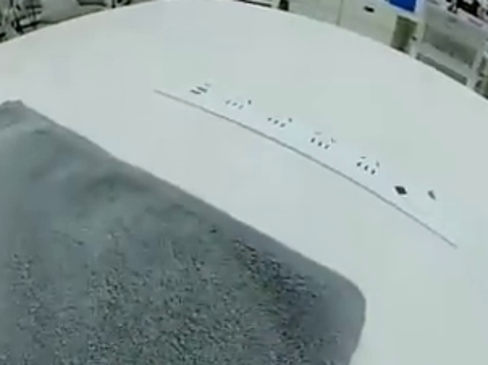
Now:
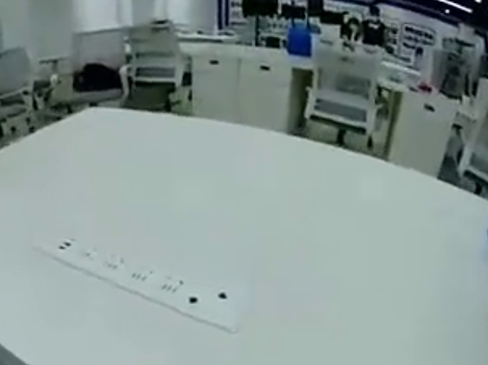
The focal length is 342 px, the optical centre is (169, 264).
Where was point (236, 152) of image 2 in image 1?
[381, 59]
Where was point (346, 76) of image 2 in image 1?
[450, 38]
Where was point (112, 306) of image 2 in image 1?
[287, 169]
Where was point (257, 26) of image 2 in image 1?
out of view
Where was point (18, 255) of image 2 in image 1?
[124, 94]
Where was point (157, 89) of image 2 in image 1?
hidden
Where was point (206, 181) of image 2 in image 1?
[361, 72]
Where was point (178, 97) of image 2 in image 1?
hidden
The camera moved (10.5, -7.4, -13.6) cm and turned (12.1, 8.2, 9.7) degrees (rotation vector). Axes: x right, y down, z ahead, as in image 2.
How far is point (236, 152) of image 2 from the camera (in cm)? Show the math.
In image 1: (381, 59)
Lens distortion: too large to triangulate
Estimated depth: about 68.9 cm
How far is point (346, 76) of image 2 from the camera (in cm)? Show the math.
In image 1: (450, 38)
Lens distortion: too large to triangulate
Estimated depth: about 183.6 cm
